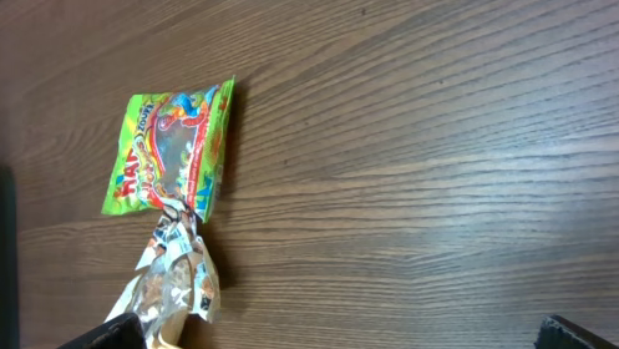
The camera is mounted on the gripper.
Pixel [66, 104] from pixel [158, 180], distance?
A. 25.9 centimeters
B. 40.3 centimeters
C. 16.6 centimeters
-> A.
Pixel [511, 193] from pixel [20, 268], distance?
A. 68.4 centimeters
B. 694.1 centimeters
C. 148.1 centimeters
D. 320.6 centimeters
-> A.
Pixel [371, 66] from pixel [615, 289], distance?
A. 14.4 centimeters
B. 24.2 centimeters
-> B.
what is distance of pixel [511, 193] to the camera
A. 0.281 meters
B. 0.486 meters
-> A.
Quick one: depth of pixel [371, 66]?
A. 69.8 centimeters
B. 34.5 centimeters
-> B.
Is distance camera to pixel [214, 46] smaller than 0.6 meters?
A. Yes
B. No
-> A.
